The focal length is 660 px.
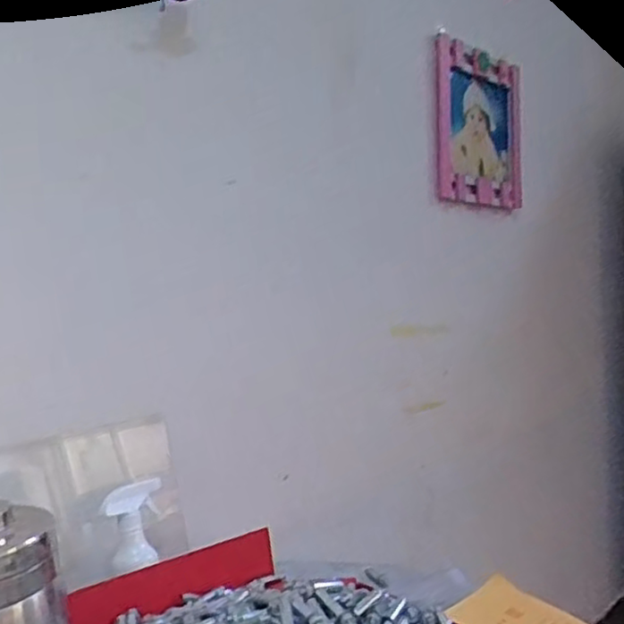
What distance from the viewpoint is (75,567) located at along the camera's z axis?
0.898m

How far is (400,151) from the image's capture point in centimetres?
141.2

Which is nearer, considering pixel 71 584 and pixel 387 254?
pixel 71 584

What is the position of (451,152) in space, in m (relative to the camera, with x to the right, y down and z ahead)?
(0.313, -0.357, 1.477)

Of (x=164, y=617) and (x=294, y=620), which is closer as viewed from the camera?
(x=294, y=620)

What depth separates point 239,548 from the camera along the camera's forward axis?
38.29 inches

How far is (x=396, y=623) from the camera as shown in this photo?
0.656m

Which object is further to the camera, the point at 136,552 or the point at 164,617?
the point at 136,552

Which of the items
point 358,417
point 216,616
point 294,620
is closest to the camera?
point 294,620

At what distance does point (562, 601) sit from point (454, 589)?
1.764 metres

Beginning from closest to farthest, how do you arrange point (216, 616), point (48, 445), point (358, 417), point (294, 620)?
point (294, 620) < point (216, 616) < point (48, 445) < point (358, 417)

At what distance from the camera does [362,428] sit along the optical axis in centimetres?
133.7

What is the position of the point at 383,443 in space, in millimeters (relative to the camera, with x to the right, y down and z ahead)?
(140, 259, 1300)

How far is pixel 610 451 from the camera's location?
6.315 ft

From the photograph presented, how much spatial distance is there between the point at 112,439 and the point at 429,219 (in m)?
0.838

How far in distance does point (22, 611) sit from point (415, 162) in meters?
1.110

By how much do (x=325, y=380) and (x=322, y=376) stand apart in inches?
0.42

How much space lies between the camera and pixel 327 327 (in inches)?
53.85

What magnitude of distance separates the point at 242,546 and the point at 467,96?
1.093 meters

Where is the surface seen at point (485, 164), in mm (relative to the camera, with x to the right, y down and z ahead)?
(408, -347, 1551)

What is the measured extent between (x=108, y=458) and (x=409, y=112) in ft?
3.017

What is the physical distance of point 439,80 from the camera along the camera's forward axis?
56.38 inches

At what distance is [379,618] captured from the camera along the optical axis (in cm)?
65.6
